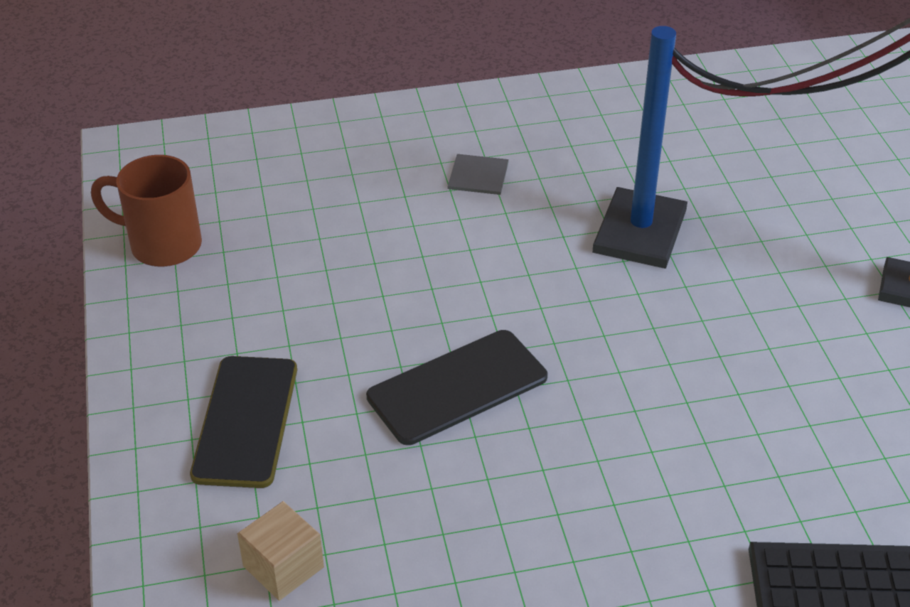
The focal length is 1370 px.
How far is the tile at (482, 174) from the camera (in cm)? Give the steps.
Real size ≈ 5.5 cm
Endpoints: (451, 171), (504, 177)
Size in the image = √((504 - 451)² + (177 - 171)²) = 53 px
Distance from the camera = focal length · real size / size in the image = 1370 · 5.5 / 53 = 142.2 cm
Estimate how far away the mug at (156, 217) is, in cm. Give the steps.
Real size ≈ 10.8 cm
Endpoints: (129, 162), (179, 262)
Size in the image = √((179 - 129)² + (262 - 162)²) = 112 px
Distance from the camera = focal length · real size / size in the image = 1370 · 10.8 / 112 = 132.1 cm
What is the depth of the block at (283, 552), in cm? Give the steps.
Real size ≈ 6.1 cm
Endpoints: (258, 519), (304, 581)
Size in the image = √((304 - 258)² + (581 - 519)²) = 77 px
Distance from the camera = focal length · real size / size in the image = 1370 · 6.1 / 77 = 108.5 cm
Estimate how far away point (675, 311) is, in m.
1.292
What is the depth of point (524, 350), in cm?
124.4
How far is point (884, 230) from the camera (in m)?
1.377
